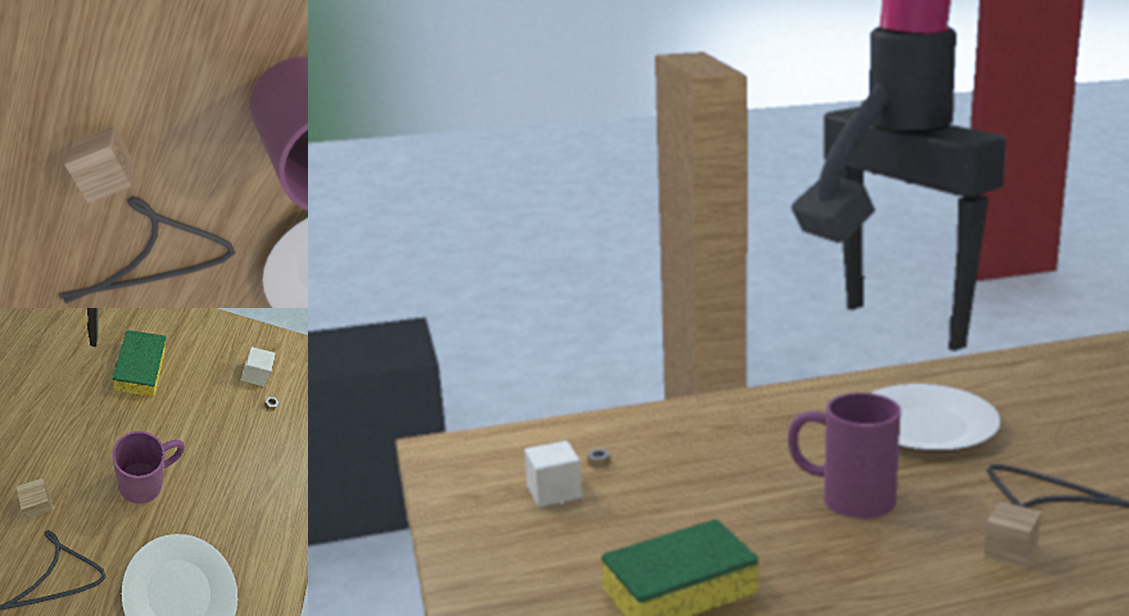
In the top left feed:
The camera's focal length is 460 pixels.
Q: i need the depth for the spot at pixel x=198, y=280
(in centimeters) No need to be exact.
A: About 41 centimetres
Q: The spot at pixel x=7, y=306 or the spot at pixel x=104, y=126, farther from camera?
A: The spot at pixel x=7, y=306
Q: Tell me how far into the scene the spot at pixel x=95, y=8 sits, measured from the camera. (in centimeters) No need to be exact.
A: About 30 centimetres
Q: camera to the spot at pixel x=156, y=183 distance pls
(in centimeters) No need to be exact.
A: About 37 centimetres
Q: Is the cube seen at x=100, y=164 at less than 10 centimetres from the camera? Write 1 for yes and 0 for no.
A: 0
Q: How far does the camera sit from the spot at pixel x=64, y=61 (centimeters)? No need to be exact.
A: About 32 centimetres
